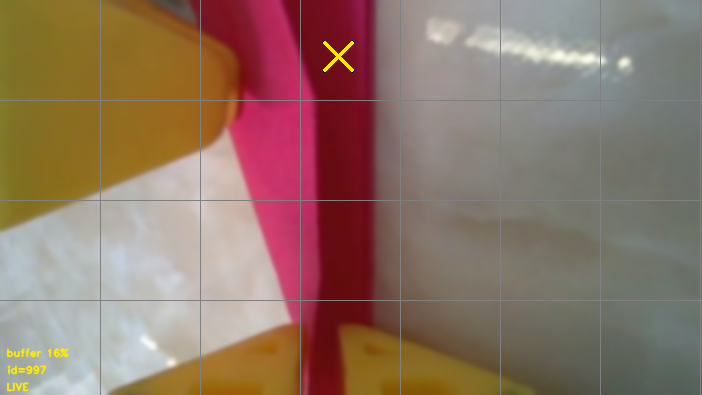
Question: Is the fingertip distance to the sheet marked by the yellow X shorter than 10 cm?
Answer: Yes

